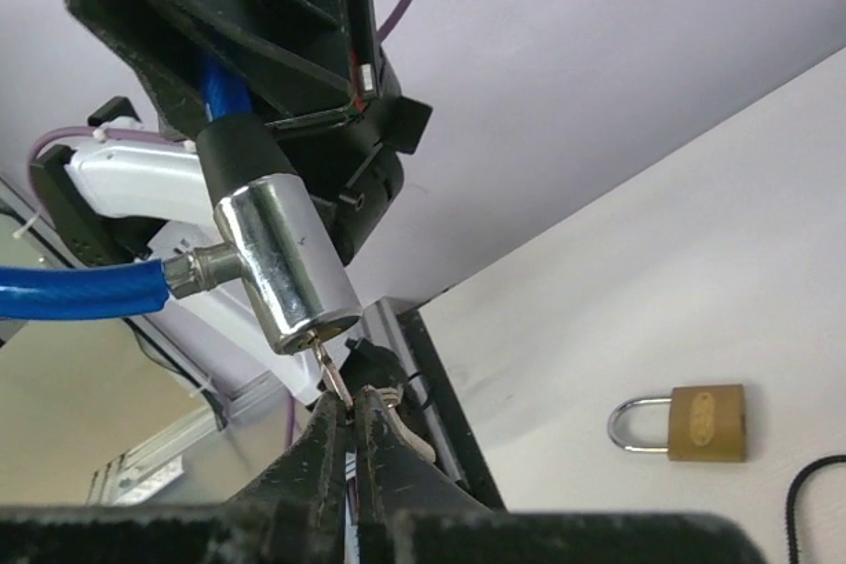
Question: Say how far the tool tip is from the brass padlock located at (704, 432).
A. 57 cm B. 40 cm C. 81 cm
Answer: B

